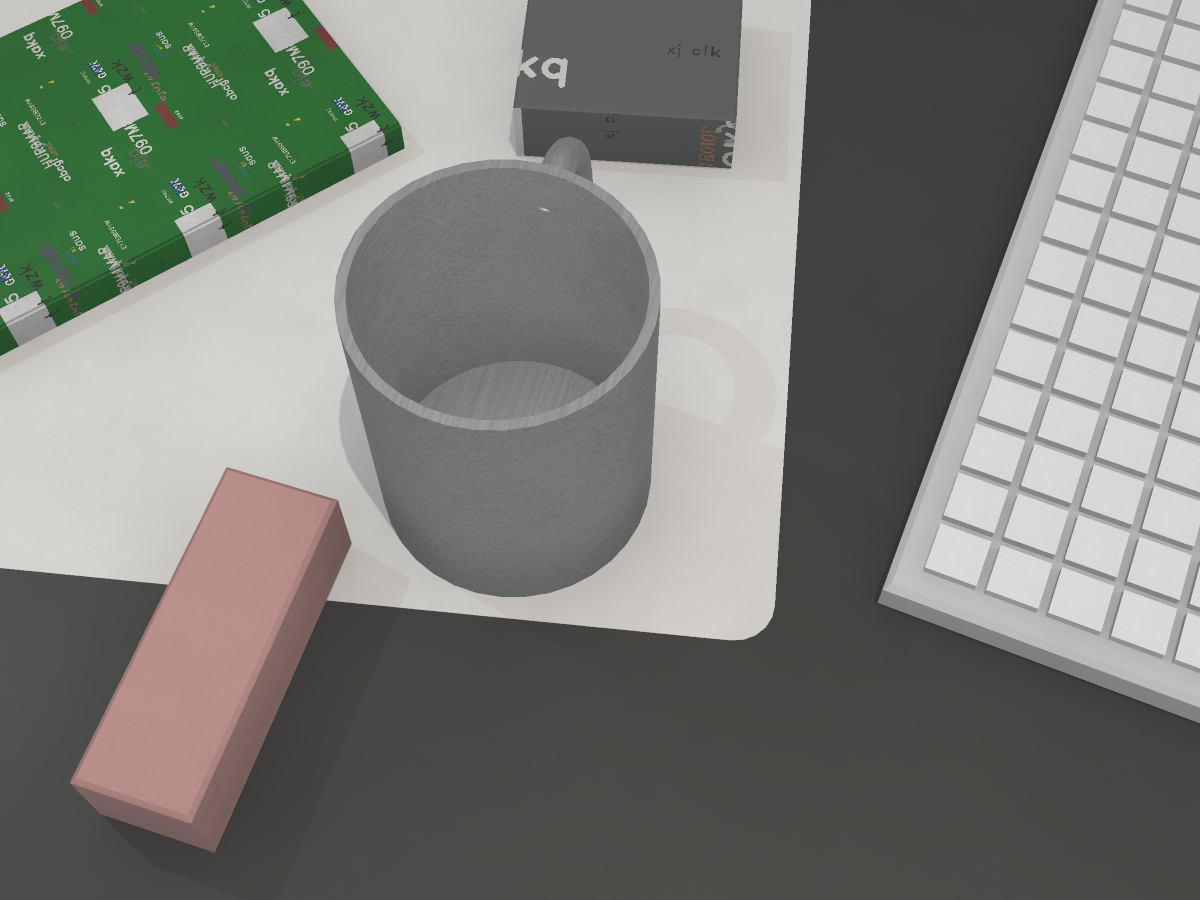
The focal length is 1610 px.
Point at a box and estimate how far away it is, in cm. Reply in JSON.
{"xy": [631, 79], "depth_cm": 56.1}
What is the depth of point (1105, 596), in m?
0.478
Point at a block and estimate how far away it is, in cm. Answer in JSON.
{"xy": [215, 660], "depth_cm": 45.2}
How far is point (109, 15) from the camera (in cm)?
59.5
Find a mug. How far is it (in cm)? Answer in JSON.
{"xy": [506, 341], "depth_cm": 52.3}
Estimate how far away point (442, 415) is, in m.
0.407
